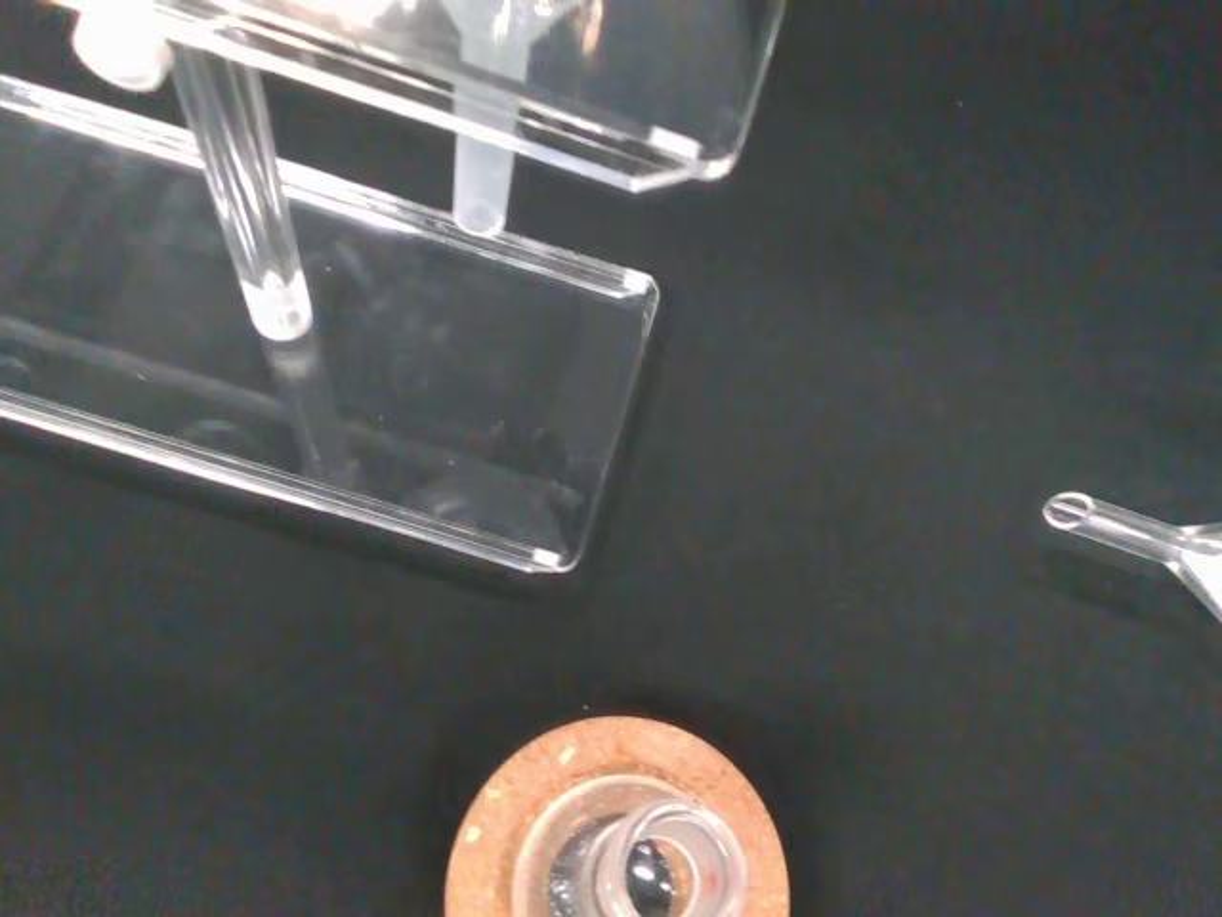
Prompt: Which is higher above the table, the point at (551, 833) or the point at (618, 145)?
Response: the point at (618, 145)

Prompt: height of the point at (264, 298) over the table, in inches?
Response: around 1.1 inches

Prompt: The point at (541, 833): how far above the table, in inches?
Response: around 1.1 inches

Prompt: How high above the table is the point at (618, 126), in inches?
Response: around 6.7 inches

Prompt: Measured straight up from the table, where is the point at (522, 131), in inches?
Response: around 6.6 inches

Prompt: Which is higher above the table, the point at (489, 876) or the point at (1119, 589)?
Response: the point at (489, 876)

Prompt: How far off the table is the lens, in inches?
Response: around 12.0 inches

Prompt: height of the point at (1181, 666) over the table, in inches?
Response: around 0.0 inches

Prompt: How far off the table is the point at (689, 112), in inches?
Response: around 6.8 inches

